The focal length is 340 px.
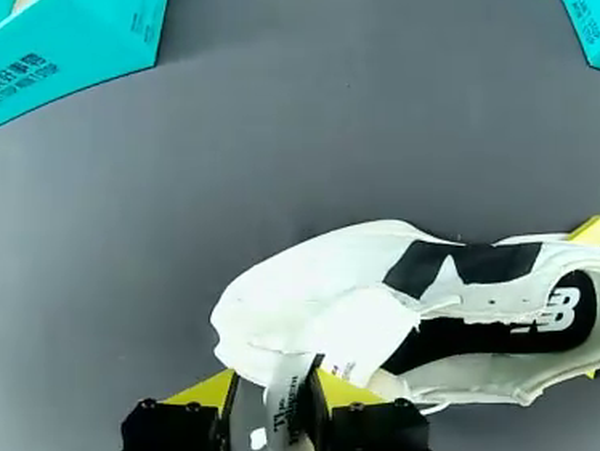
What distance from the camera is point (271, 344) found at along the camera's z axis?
17.7 cm

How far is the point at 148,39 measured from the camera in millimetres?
253

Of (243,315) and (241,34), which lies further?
(241,34)

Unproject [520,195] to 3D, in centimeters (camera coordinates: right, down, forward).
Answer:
(17.2, -2.6, 22.3)

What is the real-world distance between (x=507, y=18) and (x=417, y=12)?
0.302ft

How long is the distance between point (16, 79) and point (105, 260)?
0.215 m

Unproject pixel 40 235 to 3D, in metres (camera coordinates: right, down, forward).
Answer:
(-0.276, 0.007, 0.286)

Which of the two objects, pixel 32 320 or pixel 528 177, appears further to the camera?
pixel 32 320

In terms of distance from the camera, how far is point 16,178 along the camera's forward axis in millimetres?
297

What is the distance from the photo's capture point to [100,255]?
0.889 ft

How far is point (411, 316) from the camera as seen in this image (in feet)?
0.501

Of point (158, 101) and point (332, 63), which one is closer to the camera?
point (332, 63)

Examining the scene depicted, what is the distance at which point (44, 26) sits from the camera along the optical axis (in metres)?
0.170

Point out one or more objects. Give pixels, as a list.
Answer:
- tongue (287, 414)
- open shoe (472, 321)

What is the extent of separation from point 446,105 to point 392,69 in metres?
0.050

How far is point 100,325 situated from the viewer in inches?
10.58

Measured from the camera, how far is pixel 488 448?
0.697 ft

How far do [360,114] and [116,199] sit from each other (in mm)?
219
